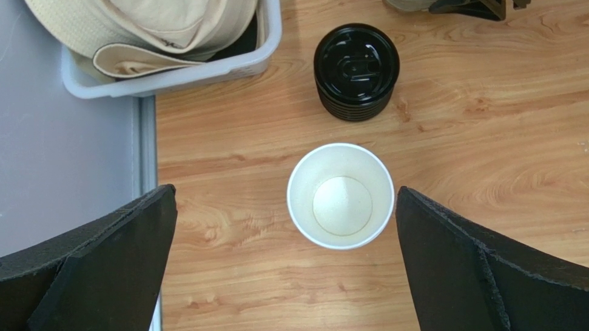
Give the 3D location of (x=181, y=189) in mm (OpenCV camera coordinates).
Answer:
(-146, 31, 506)

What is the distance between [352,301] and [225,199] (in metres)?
0.193

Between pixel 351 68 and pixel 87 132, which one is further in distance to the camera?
pixel 87 132

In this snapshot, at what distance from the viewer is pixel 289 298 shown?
18.02 inches

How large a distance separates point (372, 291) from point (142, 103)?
0.389 metres

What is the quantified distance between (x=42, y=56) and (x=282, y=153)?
292 millimetres

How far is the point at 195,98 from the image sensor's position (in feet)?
1.740

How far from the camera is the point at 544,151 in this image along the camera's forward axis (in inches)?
17.73

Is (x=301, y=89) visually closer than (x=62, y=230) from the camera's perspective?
No

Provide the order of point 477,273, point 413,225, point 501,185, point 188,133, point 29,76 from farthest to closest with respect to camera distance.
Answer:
point 188,133
point 501,185
point 29,76
point 413,225
point 477,273

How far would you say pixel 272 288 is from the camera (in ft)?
1.519

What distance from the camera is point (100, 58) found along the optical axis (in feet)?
1.297

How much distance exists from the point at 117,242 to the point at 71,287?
2.0cm

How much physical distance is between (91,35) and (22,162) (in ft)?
0.499

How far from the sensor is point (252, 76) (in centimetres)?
52.5

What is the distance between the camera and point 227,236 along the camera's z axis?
0.484m

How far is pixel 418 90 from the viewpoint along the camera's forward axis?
0.487 m

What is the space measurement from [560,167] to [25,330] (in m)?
0.513

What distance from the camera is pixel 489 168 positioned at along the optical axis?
0.455 m

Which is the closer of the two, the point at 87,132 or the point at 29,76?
the point at 29,76

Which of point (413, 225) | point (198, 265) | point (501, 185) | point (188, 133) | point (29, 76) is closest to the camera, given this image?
point (413, 225)

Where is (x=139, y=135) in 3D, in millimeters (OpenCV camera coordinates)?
(-216, -42, 540)

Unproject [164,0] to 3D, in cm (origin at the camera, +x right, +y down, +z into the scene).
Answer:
(-12.5, -15.8, 36.7)
